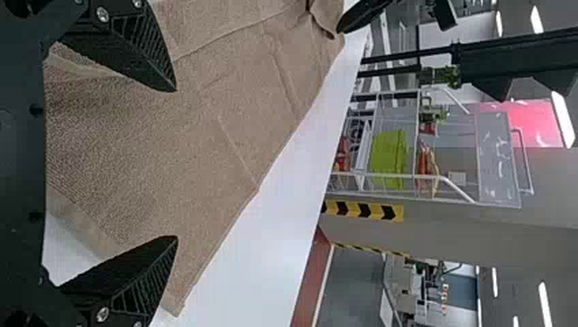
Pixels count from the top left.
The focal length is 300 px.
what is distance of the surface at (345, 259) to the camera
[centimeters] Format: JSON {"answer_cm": 377.2}
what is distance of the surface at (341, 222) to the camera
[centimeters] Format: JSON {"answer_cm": 265.7}
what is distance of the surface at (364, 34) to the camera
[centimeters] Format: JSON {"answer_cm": 106.7}
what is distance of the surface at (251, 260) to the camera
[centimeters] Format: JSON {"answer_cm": 46.4}
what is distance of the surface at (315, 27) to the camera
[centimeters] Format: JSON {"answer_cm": 64.7}
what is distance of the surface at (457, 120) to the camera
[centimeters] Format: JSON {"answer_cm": 226.9}
